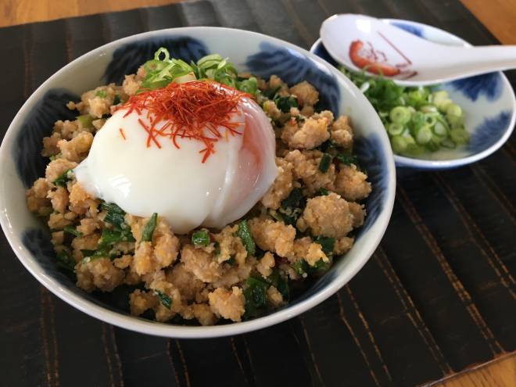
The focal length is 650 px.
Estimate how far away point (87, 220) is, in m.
0.219
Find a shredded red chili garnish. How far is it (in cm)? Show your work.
Pixel: (188, 112)
Edges: (116, 109), (235, 112)
Apparent span = √((235 - 116)² + (112 - 109)²) = 119 px
Actual span ≈ 4.1 cm
Distance from the camera = focal length × actual span / apparent span = 650 × 4.1 / 119 = 22.4 cm
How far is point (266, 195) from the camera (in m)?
0.223
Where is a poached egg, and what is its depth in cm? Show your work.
Pixel: (182, 169)
Edges: (74, 170), (276, 167)
Apparent span = √((276 - 74)² + (170 - 167)²) = 202 px
Actual span ≈ 6.8 cm
Distance from the camera = focal length × actual span / apparent span = 650 × 6.8 / 202 = 21.9 cm
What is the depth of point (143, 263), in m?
0.203
